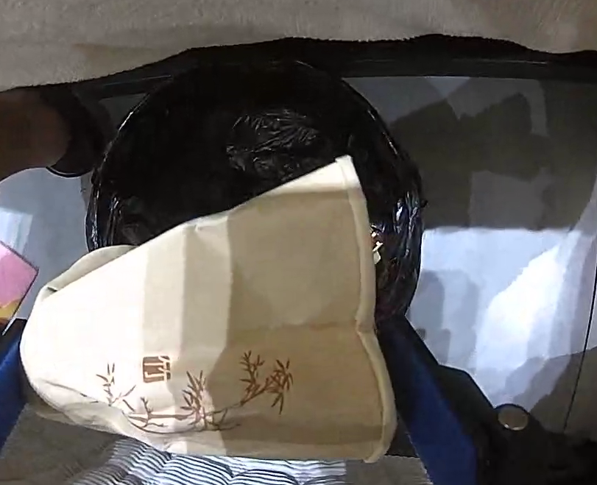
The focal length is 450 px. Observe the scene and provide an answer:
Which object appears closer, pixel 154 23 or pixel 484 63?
pixel 154 23

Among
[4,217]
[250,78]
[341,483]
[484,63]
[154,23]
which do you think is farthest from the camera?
[4,217]

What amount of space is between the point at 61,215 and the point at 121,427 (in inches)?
20.38

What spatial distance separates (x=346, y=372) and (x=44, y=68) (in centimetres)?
14.6

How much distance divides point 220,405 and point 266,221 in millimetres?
40

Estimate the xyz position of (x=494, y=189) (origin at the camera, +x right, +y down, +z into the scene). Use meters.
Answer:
(0.192, -0.047, 0.408)

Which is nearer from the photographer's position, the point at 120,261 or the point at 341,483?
the point at 120,261

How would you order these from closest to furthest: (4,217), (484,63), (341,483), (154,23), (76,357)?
(76,357)
(154,23)
(341,483)
(484,63)
(4,217)

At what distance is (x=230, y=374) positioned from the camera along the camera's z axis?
0.291 ft

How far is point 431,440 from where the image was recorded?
0.08 m

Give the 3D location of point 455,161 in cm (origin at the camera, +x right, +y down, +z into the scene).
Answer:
(15.2, -7.3, 41.0)

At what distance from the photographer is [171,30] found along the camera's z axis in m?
0.12

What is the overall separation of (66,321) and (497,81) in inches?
16.65

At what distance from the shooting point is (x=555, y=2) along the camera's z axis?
85 millimetres

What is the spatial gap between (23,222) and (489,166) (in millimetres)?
580

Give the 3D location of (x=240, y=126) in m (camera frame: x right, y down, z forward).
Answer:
(-0.050, -0.102, 0.390)

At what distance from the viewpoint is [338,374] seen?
0.305ft

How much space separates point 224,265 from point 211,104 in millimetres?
295

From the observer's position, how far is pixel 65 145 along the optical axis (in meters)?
0.40

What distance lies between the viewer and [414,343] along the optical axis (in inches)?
4.15

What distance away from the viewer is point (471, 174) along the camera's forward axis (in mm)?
410

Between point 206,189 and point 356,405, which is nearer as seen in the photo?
point 356,405

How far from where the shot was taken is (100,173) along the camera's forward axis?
315mm
